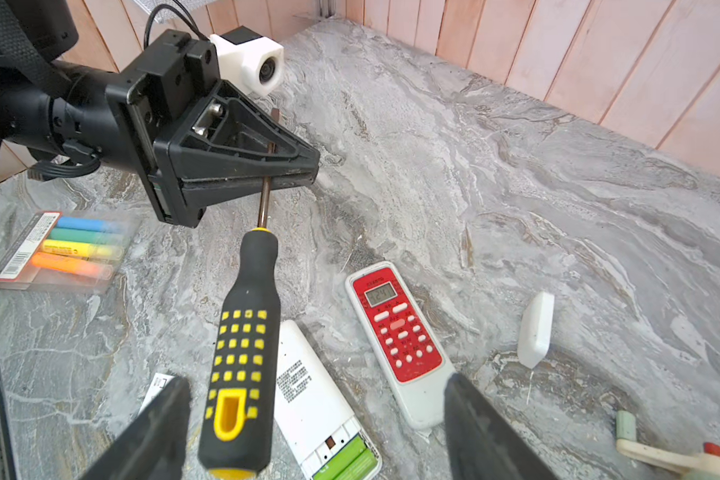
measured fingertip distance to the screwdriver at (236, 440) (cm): 2.9
